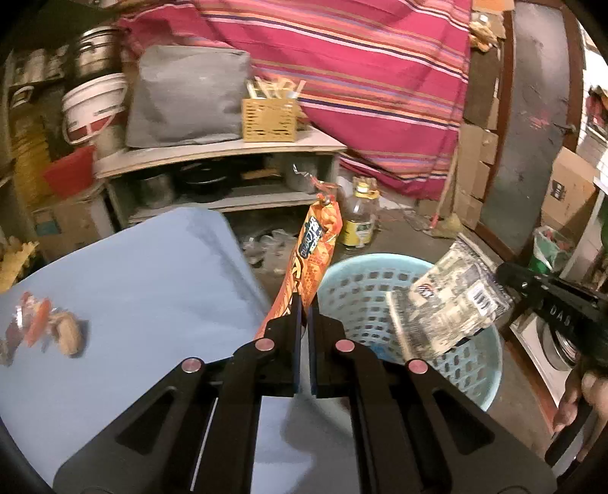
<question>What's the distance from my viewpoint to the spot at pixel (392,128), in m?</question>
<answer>1.016 metres</answer>
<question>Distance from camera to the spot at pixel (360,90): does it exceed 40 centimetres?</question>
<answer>yes</answer>
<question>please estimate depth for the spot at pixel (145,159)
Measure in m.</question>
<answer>0.539 metres</answer>
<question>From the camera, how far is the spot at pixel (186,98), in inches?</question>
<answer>21.2 inches</answer>
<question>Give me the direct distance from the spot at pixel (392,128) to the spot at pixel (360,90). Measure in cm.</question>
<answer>26.6 centimetres</answer>
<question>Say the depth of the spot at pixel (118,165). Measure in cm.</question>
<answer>52.7 centimetres</answer>
